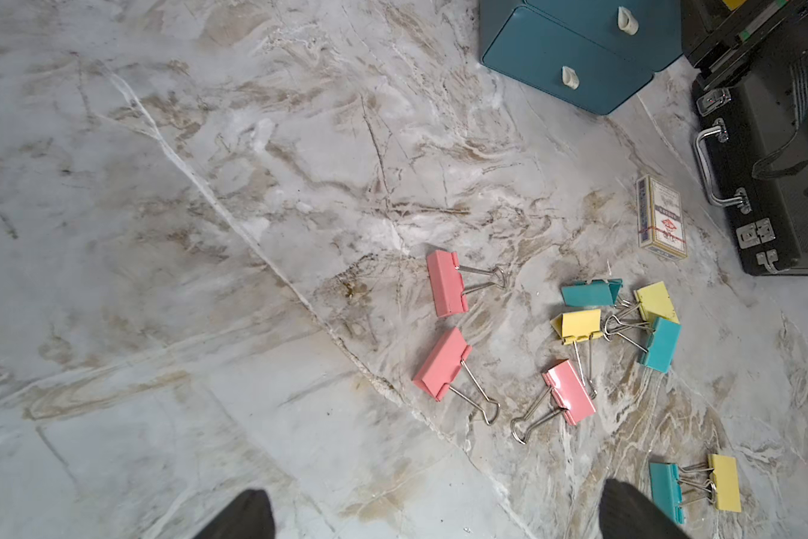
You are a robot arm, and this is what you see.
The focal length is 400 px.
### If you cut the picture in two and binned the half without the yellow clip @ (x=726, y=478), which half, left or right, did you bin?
left

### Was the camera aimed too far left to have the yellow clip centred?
yes

